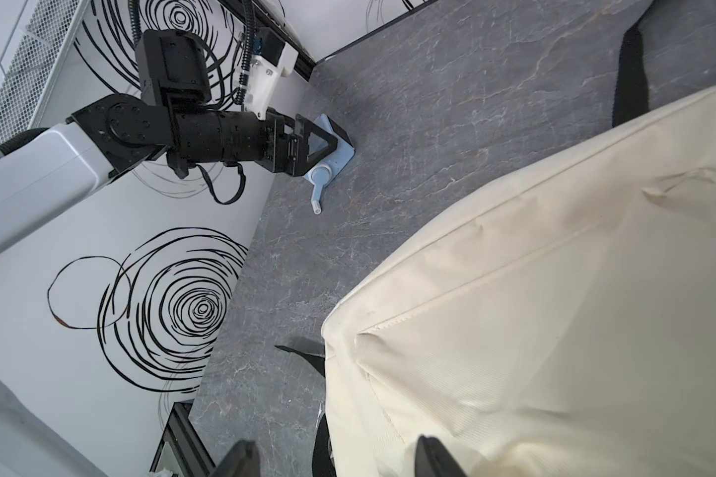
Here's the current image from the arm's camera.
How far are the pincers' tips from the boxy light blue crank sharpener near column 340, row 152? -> 0.445 m.
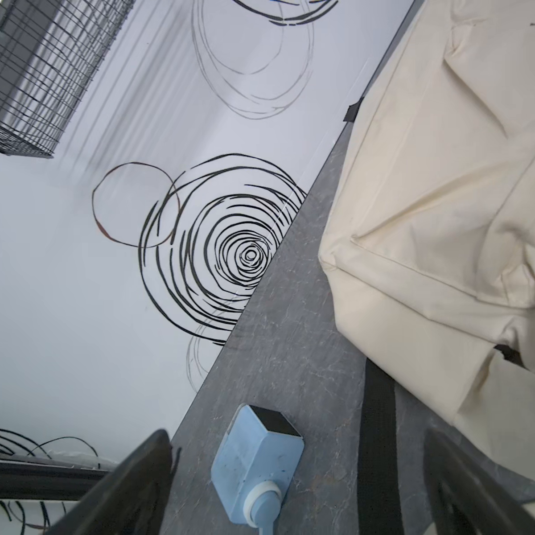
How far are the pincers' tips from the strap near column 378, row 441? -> 0.147 m.
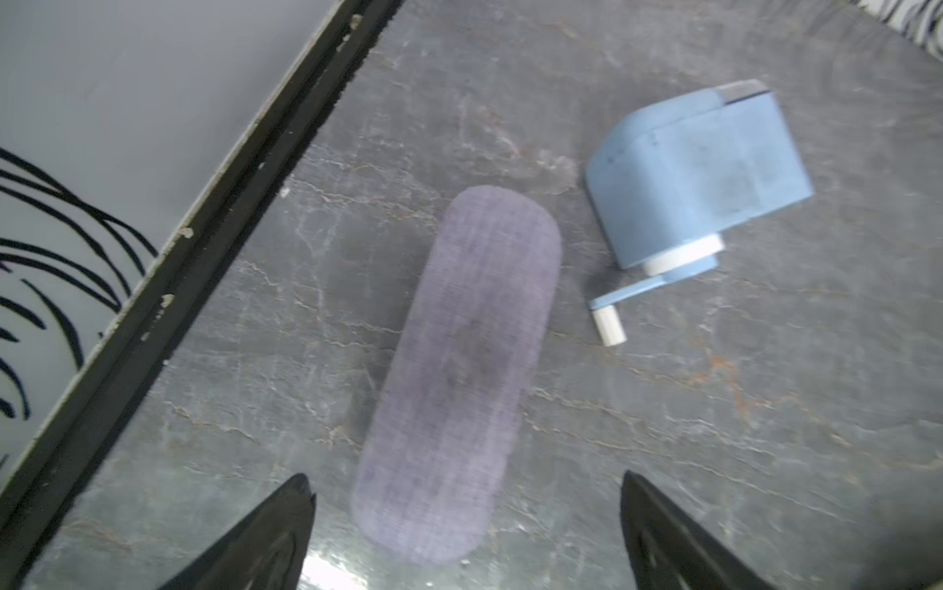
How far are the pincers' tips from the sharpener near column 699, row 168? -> 0.155 m.
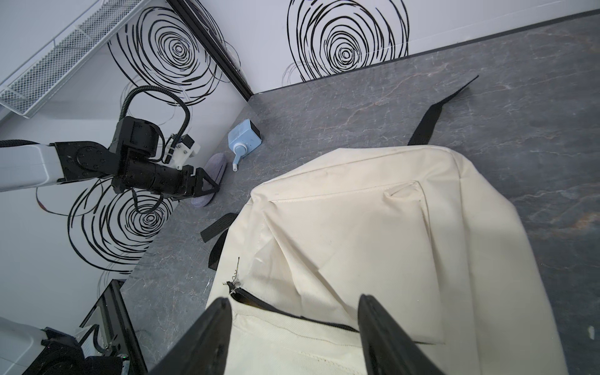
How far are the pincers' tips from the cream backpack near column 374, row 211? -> 0.178 m.
